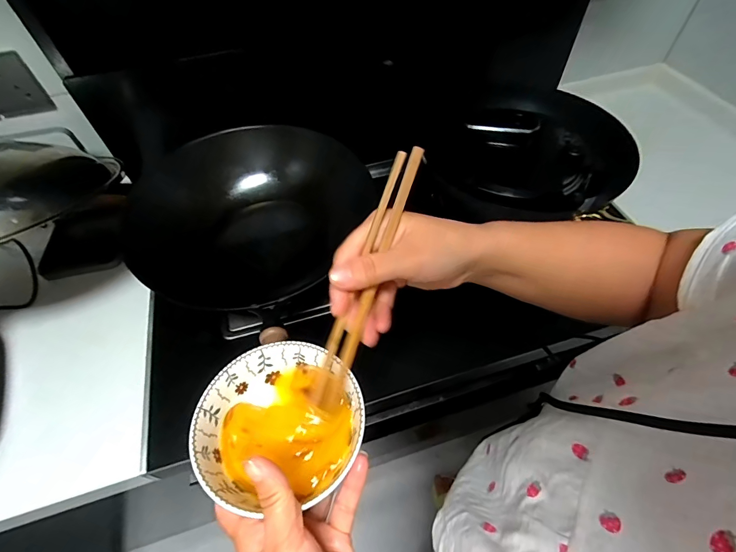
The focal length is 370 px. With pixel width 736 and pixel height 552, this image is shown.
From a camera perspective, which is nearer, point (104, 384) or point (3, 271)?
point (104, 384)

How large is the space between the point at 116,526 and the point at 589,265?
133.7cm

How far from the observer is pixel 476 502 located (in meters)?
0.276

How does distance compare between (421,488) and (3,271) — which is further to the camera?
(421,488)

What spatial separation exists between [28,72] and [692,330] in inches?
36.71

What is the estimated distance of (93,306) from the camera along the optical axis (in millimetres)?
638

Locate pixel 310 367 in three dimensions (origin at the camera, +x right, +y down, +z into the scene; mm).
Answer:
(-46, 73, 297)

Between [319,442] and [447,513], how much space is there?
0.367 ft

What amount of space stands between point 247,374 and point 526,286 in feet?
0.760

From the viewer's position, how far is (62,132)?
63.2 centimetres

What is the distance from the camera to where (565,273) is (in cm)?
29.6

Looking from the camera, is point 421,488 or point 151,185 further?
point 421,488

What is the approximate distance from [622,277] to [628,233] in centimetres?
3.9

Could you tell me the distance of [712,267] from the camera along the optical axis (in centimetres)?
24.4

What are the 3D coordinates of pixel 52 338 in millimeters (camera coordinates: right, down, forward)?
(-520, 104, 616)

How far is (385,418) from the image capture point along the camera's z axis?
2.180 ft

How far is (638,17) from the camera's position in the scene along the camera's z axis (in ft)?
2.920

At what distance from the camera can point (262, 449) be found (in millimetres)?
258

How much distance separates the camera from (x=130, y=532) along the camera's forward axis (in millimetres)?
1057

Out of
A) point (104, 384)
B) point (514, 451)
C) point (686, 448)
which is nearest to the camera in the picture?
point (686, 448)

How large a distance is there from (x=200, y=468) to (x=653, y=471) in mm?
256

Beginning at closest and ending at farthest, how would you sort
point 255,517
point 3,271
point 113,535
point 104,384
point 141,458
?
point 255,517
point 141,458
point 104,384
point 3,271
point 113,535

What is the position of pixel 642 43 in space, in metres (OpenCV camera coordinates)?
(0.731, -0.620, 0.994)
